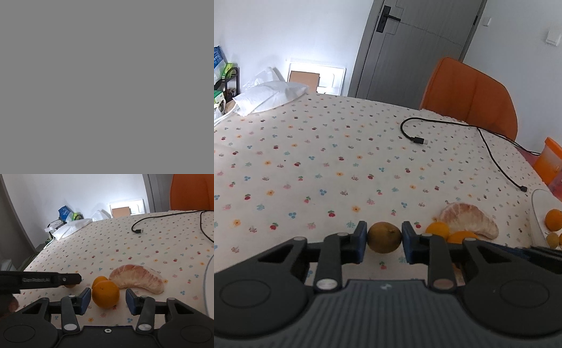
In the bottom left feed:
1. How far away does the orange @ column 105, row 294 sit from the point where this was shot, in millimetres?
about 155 millimetres
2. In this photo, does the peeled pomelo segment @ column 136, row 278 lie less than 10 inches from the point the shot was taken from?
yes
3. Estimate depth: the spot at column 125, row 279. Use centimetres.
about 18.8 centimetres
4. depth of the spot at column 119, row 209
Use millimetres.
about 1569 millimetres
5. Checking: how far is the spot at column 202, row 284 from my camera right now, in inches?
about 5.8 inches
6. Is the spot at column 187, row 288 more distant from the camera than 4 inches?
yes
